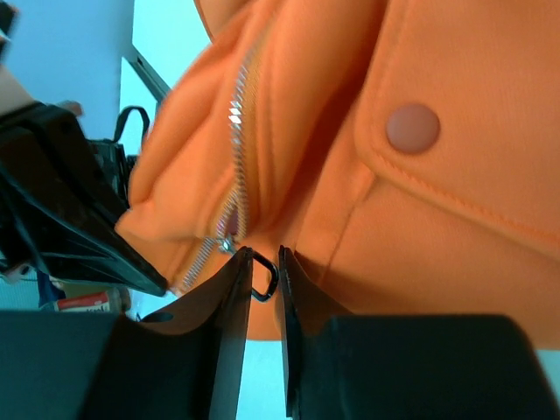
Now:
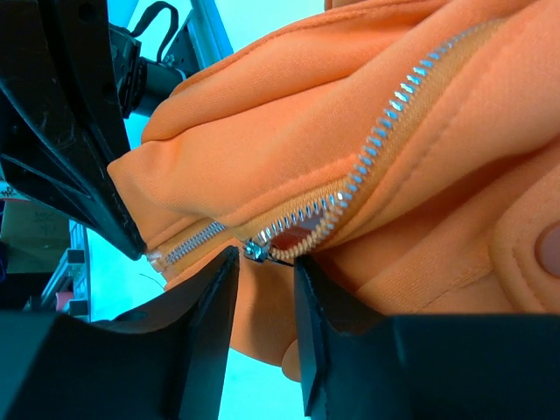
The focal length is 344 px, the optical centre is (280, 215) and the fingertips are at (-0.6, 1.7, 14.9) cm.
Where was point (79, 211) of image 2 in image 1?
[108, 276]
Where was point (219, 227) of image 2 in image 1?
[209, 242]
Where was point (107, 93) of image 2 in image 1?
[98, 177]
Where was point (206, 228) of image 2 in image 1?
[201, 247]
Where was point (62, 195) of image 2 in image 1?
[93, 270]
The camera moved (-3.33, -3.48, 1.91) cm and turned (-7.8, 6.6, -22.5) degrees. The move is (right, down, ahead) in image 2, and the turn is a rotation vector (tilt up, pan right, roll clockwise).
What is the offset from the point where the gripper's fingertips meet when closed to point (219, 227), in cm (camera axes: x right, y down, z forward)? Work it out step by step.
Match in image 1: (209, 242)
Lens distortion: small
Without the rotation = (209, 242) rotated by (7.8, -6.6, 22.5) degrees = (171, 158)
Disparity in y = 158 - 227 = -69 px
Pixels from centre = 158 - 215 = -57 px
Depth = (focal length · move down - pixels from centre · move ahead) / disparity = (344 · (-3.48) - (-57) · 1.91) / (-69) = (-1197.12 - (-108.87)) / (-69) = -1088.25 / (-69) = 15.8 cm
Right of the camera = (x - centre x) · depth / focal length = (219 - 280) · 15.8 / 344 = -2.8 cm
Down from the camera = (y - centre y) · depth / focal length = (227 - 215) · 15.8 / 344 = 0.6 cm
Offset = (right, down, depth) - fingertips = (-2.8, 0.6, 15.8) - (-0.6, 1.7, 14.9) = (-2.2, -1.1, 0.9) cm
If I closed now, would that point be between the fingertips? maybe
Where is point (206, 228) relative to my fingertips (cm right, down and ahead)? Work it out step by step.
Match in image 1: (201, 247)
Lens distortion: small
Without the rotation = (201, 247) rotated by (7.8, -6.6, 22.5) degrees = (161, 160)
Disparity in y = 160 - 228 = -68 px
Pixels from centre = 160 - 215 = -55 px
Depth = (focal length · move down - pixels from centre · move ahead) / disparity = (344 · (-3.48) - (-55) · 1.91) / (-68) = (-1197.12 - (-105.05)) / (-68) = -1092.07 / (-68) = 16.1 cm
Right of the camera = (x - centre x) · depth / focal length = (206 - 280) · 16.1 / 344 = -3.5 cm
Down from the camera = (y - centre y) · depth / focal length = (228 - 215) · 16.1 / 344 = 0.6 cm
Offset = (right, down, depth) - fingertips = (-3.5, 0.6, 16.1) - (-0.6, 1.7, 14.9) = (-2.9, -1.1, 1.2) cm
If I closed now, would that point be between the fingertips? no
